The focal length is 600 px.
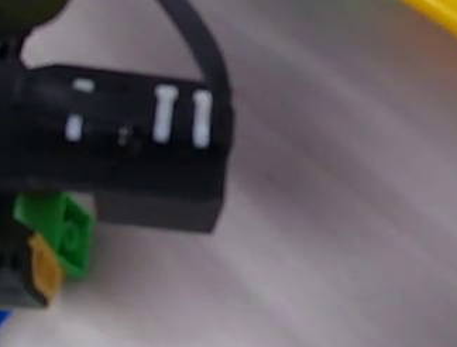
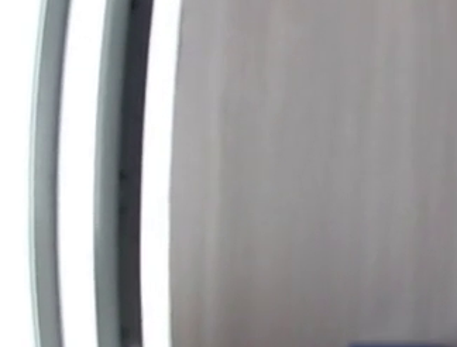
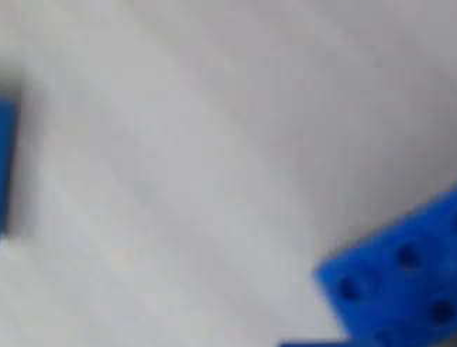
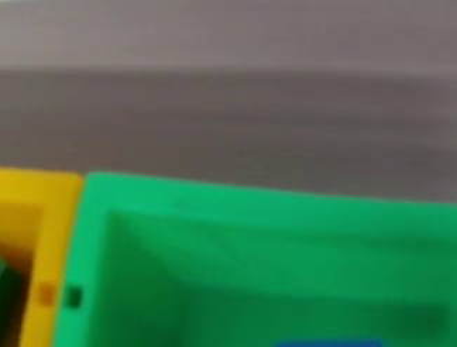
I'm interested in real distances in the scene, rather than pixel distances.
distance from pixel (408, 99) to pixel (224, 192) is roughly 12.1 cm
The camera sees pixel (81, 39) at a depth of 29.1 cm.
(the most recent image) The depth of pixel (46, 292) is 15.2 cm.
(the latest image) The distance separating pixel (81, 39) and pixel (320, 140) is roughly 13.7 cm.
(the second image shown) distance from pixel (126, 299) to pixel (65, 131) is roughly 3.9 cm
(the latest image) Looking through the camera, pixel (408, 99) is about 23.9 cm away.
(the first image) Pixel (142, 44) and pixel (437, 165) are 18.0 cm apart.
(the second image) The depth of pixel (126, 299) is 12.8 cm.
